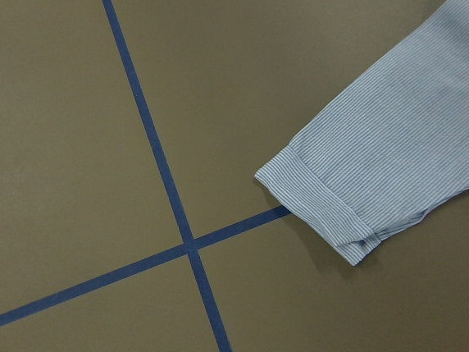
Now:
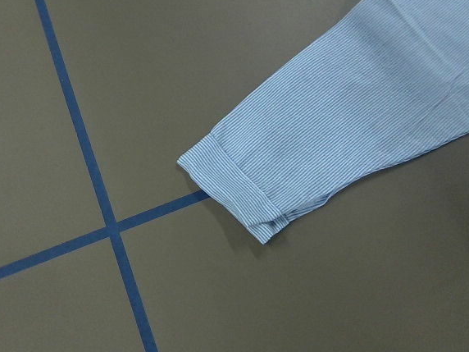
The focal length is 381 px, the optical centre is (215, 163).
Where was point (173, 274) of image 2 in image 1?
[255, 295]
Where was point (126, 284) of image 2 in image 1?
[206, 304]
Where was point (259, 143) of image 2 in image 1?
[343, 154]
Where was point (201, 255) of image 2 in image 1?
[284, 276]
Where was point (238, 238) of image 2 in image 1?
[323, 258]
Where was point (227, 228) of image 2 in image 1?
[311, 247]
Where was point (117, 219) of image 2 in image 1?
[195, 235]
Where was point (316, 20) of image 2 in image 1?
[400, 20]
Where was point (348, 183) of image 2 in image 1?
[447, 198]
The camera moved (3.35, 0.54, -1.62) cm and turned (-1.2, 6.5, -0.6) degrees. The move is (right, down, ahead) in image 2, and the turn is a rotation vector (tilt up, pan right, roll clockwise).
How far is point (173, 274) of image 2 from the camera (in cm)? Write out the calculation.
In image 1: (255, 295)
Lens distortion: small
Without the rotation = (255, 295) rotated by (1.2, -6.5, 0.6) degrees = (210, 286)
Disparity in x = 210 - 173 = 37 px
Pixels from centre = 210 - 215 = -5 px
Depth = (focal length * move right - pixels from centre * move ahead) / disparity = (381 * 3.35 - (-5) * (-1.62)) / 37 = (1276.35 - 8.1) / 37 = 1268.25 / 37 = 34.3 cm
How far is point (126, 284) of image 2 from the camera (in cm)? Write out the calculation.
In image 1: (206, 304)
Lens distortion: small
Without the rotation = (206, 304) rotated by (1.2, -6.5, 0.6) degrees = (161, 296)
Disparity in x = 161 - 126 = 35 px
Pixels from centre = 161 - 215 = -54 px
Depth = (focal length * move right - pixels from centre * move ahead) / disparity = (381 * 3.35 - (-54) * (-1.62)) / 35 = (1276.35 - 87.48) / 35 = 1188.87 / 35 = 34.0 cm
